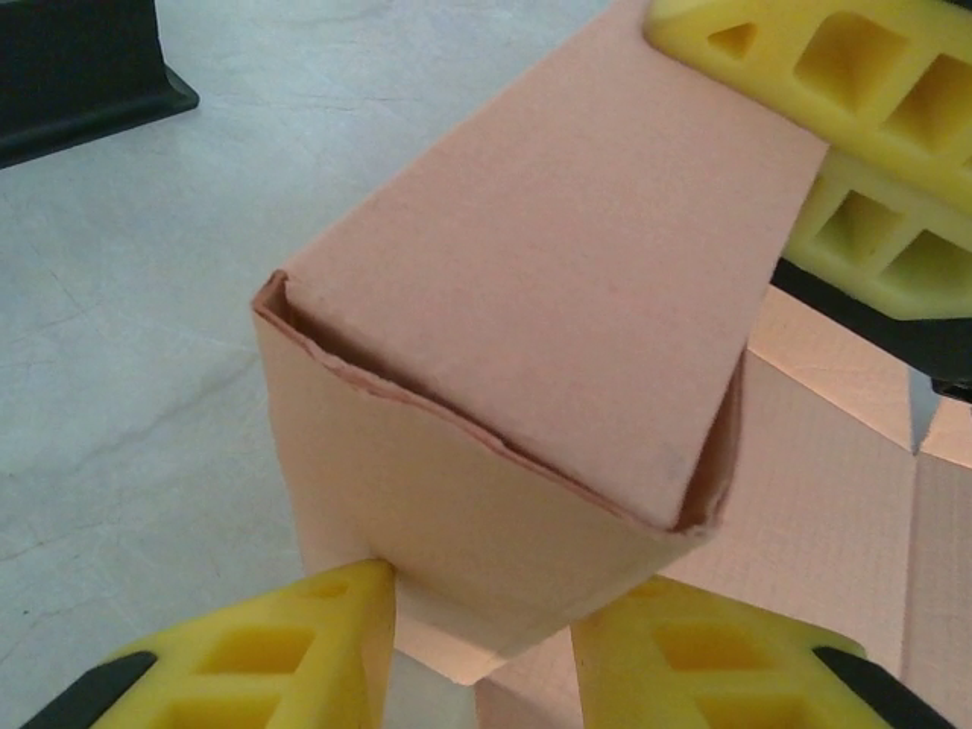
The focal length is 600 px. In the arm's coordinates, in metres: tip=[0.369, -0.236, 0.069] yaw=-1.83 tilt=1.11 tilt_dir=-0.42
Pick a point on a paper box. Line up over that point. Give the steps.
Paper box: at (504, 348)
Spot straight below the gripper: (482, 592)
Gap right in the image ≈ -0.013 m, ignoring height (the point only appears right of the landing spot because of the viewpoint)
Gap up in the image ≈ 0.007 m
Image right, in the arm's axes = (cos(yaw), sin(yaw)) = (cos(-1.83), sin(-1.83)) = (-0.256, -0.967)
Image up, in the arm's axes = (-sin(yaw), cos(yaw)) = (0.967, -0.256)
Move = gap right × image right + gap up × image up = -0.013 × (-0.256, -0.967) + 0.007 × (0.967, -0.256) = (0.010, 0.011) m
Target = tip + move = (0.369, -0.236) + (0.010, 0.011) = (0.379, -0.225) m
Length of the move = √(0.010² + 0.011²) = 0.015 m
Lined up before moving (within 0.02 m)? 0.015 < 0.02, so yes
